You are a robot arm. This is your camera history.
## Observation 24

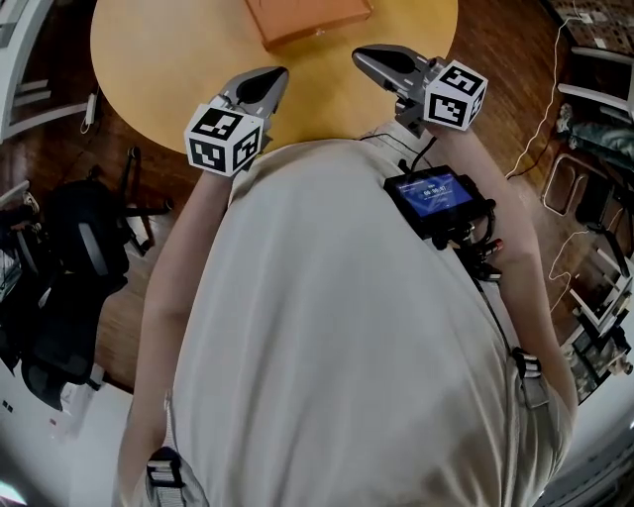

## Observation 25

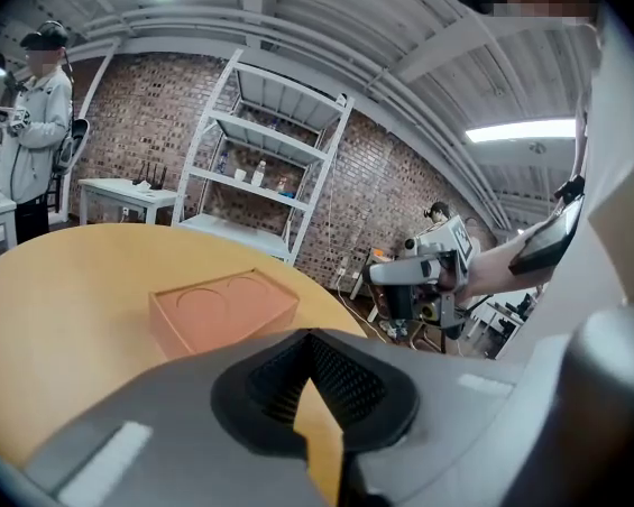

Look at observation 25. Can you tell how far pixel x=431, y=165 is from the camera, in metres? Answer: About 2.34 metres.
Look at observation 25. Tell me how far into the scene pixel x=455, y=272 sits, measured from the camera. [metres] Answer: About 0.19 metres.
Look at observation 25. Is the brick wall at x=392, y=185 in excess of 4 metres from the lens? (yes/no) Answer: No.
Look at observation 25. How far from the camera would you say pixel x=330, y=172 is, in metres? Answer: About 1.95 metres.
